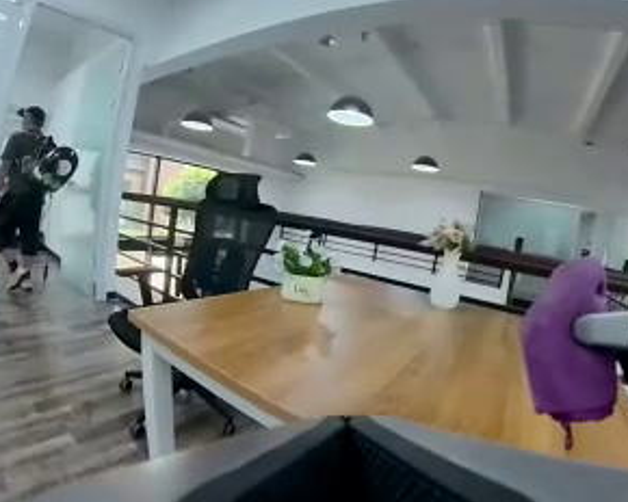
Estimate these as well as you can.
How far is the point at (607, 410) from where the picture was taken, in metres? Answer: 0.184 m
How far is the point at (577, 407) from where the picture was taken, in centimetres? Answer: 19.8 cm
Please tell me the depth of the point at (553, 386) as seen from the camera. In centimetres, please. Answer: 21.6 cm
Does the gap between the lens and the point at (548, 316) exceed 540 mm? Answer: no
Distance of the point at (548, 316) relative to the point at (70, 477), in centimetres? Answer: 144.1 cm
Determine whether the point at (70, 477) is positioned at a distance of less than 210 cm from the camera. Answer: yes
